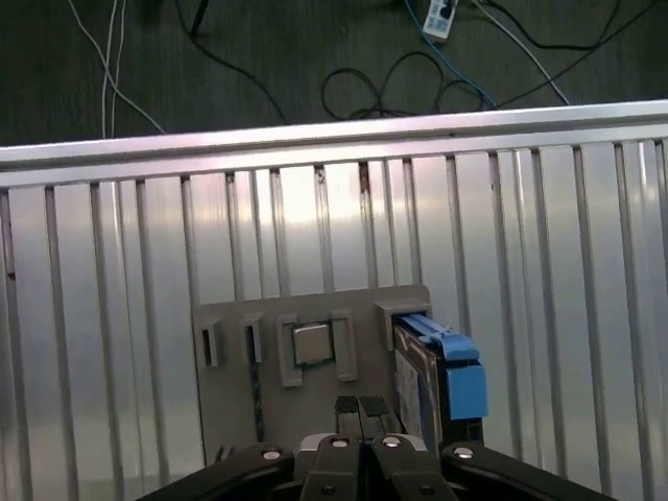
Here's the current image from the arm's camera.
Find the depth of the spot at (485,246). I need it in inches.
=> 14.9 inches
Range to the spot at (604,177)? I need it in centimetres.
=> 38.3 centimetres
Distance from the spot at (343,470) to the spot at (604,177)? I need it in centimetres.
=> 40.1 centimetres
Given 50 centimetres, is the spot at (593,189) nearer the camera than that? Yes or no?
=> Yes
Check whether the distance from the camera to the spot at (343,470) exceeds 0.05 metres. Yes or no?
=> Yes
